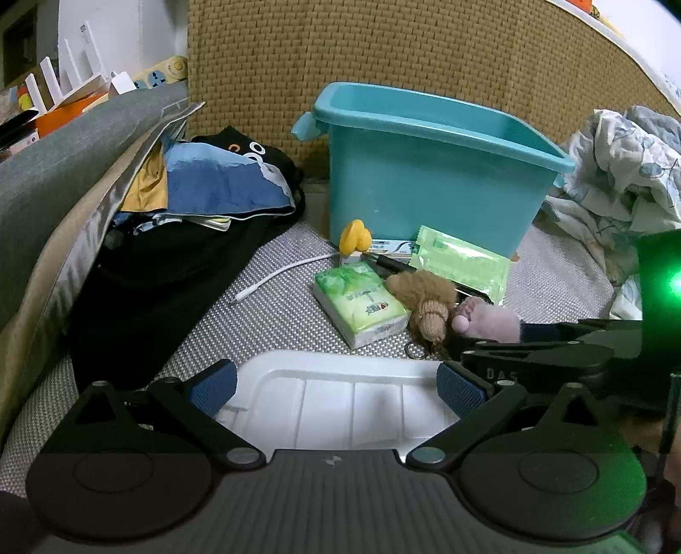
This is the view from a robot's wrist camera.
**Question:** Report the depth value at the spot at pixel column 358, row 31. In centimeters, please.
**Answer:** It's about 36.8 centimeters away.

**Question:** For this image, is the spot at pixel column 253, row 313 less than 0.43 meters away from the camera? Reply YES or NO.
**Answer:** YES

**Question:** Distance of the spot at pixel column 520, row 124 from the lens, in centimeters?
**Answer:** Roughly 32.3 centimeters from the viewpoint.

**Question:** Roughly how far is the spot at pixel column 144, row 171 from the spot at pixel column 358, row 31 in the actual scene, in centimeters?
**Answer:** That's roughly 36.8 centimeters.

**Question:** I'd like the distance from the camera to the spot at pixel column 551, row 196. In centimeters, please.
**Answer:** It's roughly 39.9 centimeters from the lens.

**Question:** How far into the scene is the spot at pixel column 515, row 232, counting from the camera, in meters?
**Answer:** 0.303 meters.

